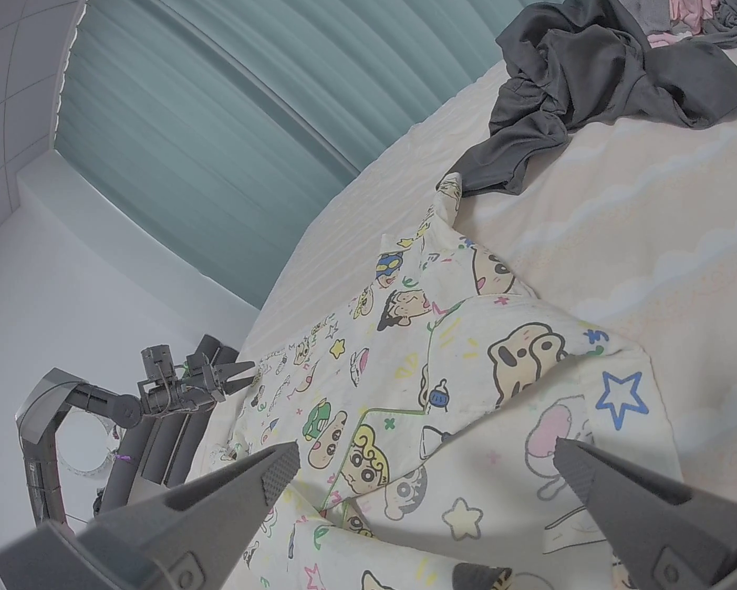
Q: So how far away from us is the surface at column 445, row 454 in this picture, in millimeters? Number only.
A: 137
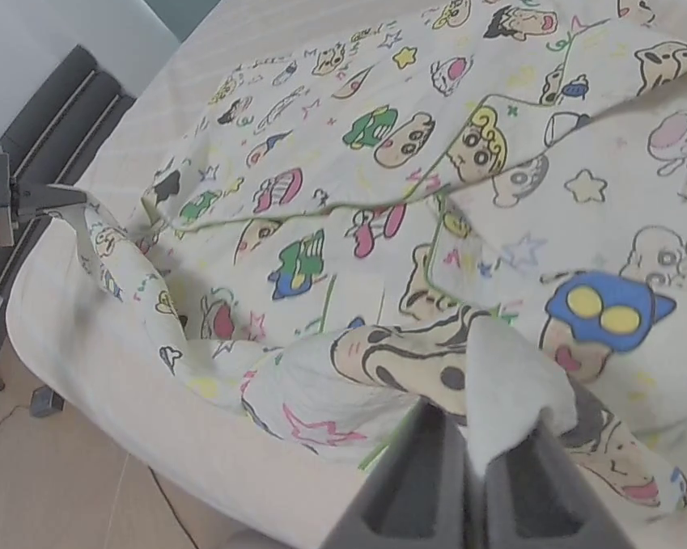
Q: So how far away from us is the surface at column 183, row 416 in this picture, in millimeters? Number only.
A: 311
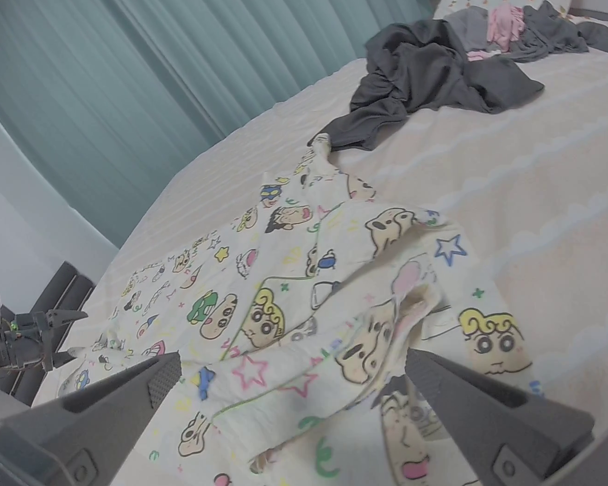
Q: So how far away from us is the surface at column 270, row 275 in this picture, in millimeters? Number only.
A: 234
